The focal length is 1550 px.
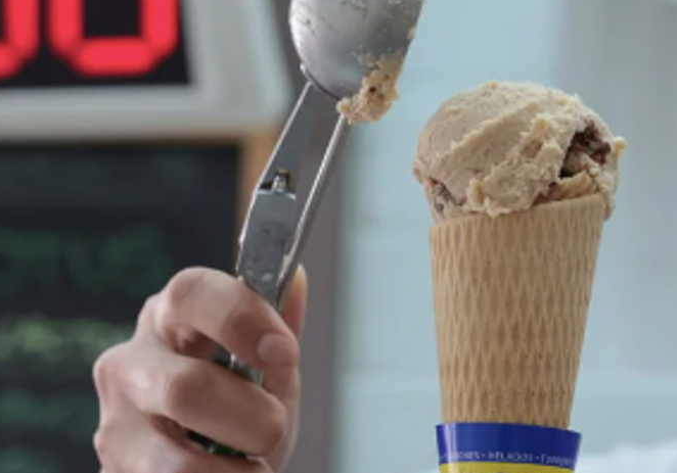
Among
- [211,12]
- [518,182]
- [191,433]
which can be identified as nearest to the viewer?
[518,182]

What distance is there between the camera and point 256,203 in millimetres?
827

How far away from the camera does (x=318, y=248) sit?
2.17 metres

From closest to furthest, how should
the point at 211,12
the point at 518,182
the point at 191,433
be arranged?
the point at 518,182
the point at 191,433
the point at 211,12

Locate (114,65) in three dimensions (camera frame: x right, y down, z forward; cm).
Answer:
(-31, -24, 215)

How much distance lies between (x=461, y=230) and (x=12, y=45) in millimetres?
1503

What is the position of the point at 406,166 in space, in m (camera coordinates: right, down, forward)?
(0.10, -0.10, 2.20)

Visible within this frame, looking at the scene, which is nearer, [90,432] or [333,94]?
[333,94]

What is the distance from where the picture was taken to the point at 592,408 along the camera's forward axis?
6.90 feet

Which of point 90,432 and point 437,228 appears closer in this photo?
point 437,228

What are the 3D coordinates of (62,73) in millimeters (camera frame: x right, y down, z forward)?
(-387, -230, 2180)

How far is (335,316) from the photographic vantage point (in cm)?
217

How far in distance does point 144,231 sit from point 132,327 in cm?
14

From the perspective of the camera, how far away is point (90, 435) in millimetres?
2250

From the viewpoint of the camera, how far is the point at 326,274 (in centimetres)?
217

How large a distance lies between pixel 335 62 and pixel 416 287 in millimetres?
1382

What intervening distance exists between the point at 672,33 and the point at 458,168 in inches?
59.9

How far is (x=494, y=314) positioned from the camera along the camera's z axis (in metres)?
0.81

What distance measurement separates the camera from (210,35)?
6.84ft

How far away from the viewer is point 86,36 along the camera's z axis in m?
2.16

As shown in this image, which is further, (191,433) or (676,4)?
(676,4)

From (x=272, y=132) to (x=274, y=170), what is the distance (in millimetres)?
1373

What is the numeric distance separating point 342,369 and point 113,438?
1.19 metres
